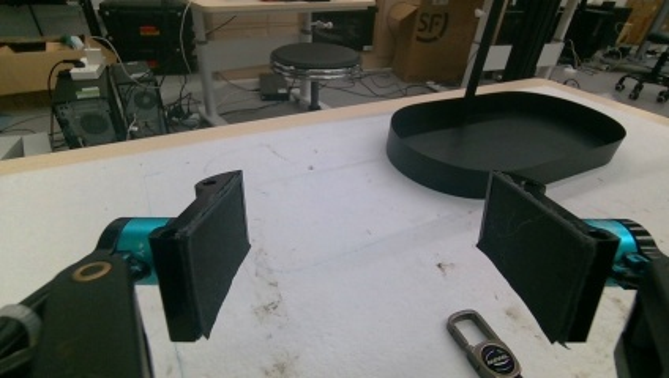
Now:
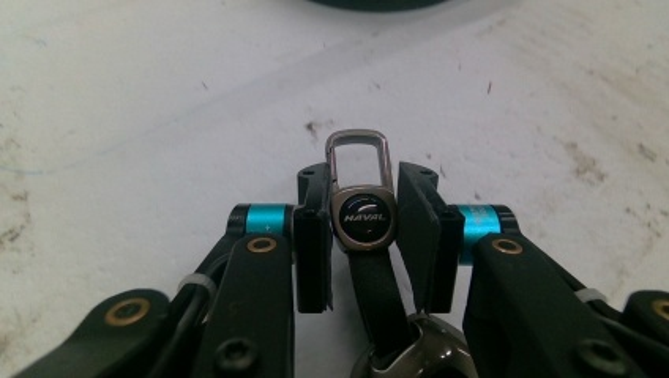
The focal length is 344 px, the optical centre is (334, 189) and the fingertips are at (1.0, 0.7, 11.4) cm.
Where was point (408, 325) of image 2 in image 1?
out of view
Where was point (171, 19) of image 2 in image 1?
[340, 188]
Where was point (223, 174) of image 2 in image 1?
[391, 287]
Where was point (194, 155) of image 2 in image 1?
[371, 273]
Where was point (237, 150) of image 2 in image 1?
[397, 274]
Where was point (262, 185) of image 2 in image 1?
[416, 298]
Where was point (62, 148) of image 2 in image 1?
[290, 258]
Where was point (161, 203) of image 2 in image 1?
[357, 300]
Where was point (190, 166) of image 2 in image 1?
[370, 280]
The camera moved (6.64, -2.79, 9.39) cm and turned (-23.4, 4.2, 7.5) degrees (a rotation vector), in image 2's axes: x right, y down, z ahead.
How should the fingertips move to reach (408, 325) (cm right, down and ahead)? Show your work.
Same point in image 1: out of view, so can't triangulate
Depth by eye ~ 8.7 cm
Right of the camera = (x - centre x) * depth / focal length = (408 - 334) * 8.7 / 344 = 1.9 cm
Down from the camera = (y - centre y) * depth / focal length = (325 - 189) * 8.7 / 344 = 3.4 cm
Offset = (right, down, depth) - fingertips = (1.9, 3.4, 8.7) - (1.0, 0.7, 11.4) = (0.9, 2.7, -2.7) cm
Between the fingers? maybe
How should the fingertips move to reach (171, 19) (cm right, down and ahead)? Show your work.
Same point in image 1: (340, 188)
Lens distortion: small
Without the rotation = (340, 188) rotated by (23.4, -4.2, -7.5) degrees = (304, 40)
Disparity in x = 304 - 171 = 133 px
Pixels from centre = 304 - 334 = -30 px
Depth = (focal length * move right - pixels from centre * move ahead) / disparity = (344 * 6.64 - (-30) * 9.39) / 133 = (2284.16 - (-281.7)) / 133 = 2565.86 / 133 = 19.3 cm
Right of the camera ~ -9.2 cm
Down from the camera ~ -9.7 cm
Offset = (right, down, depth) - fingertips = (-9.2, -9.7, 19.3) - (1.0, 0.7, 11.4) = (-10.2, -10.4, 7.9) cm
Between the fingers? no
